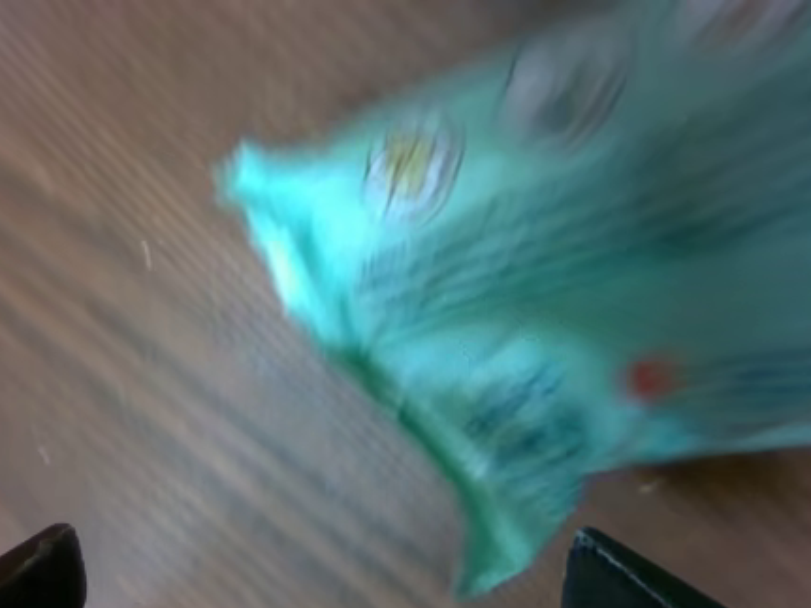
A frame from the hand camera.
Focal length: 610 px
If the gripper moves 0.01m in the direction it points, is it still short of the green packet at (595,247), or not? Yep
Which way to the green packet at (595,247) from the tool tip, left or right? right
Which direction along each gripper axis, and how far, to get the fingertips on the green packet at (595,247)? 0.044m to the right, 0.044m up and 0.023m forward
